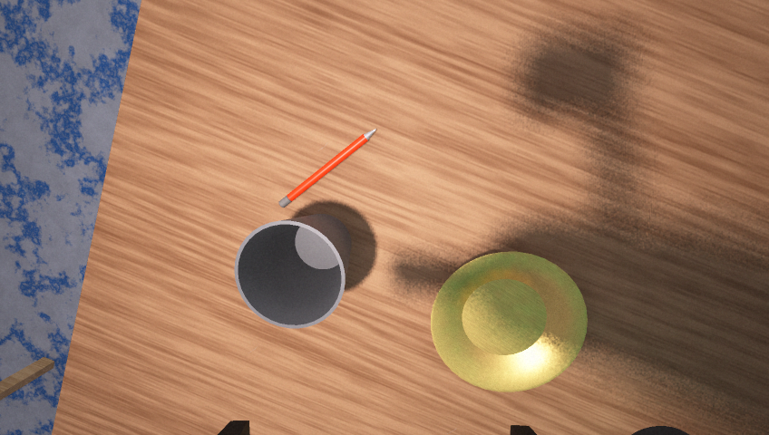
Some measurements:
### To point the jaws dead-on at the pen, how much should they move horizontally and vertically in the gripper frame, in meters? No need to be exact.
left 0.06m and up 0.09m

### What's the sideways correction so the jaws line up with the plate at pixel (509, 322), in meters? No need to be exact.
right 0.13m

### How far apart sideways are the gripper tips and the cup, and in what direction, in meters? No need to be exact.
left 0.09m

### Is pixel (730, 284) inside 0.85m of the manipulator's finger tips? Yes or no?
yes

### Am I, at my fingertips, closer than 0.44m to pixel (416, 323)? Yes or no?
yes

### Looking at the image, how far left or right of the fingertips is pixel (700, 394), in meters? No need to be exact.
right 0.34m

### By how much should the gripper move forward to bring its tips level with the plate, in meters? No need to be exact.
0.23m

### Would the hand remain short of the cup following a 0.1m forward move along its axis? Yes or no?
yes

